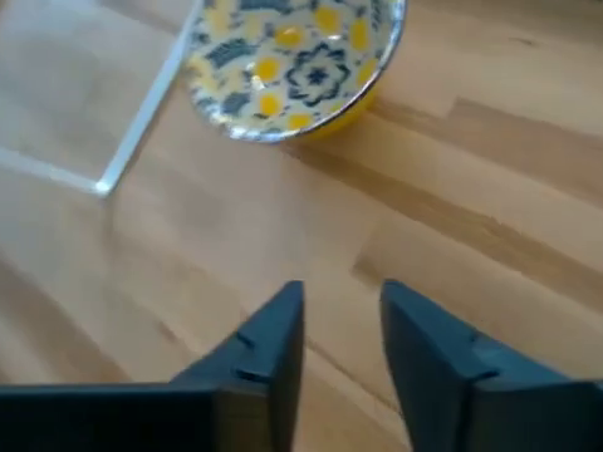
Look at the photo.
finger-to-yellow bowl at pixel 290,57 gap (cm): 19
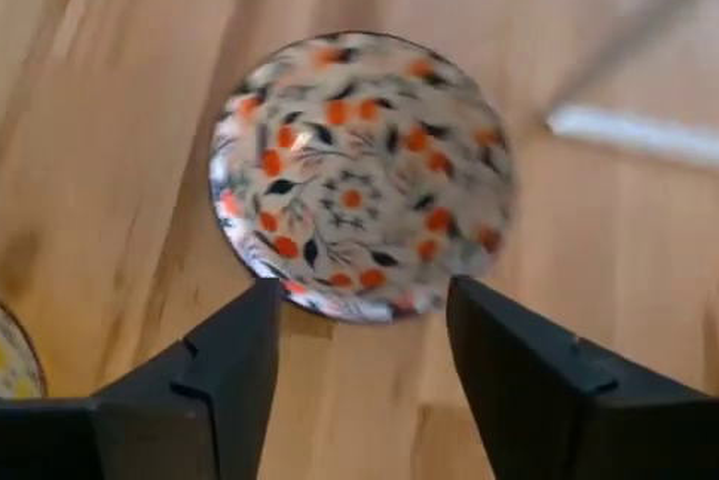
finger-to-red-flowered bowl at pixel 363,165 gap (cm): 13
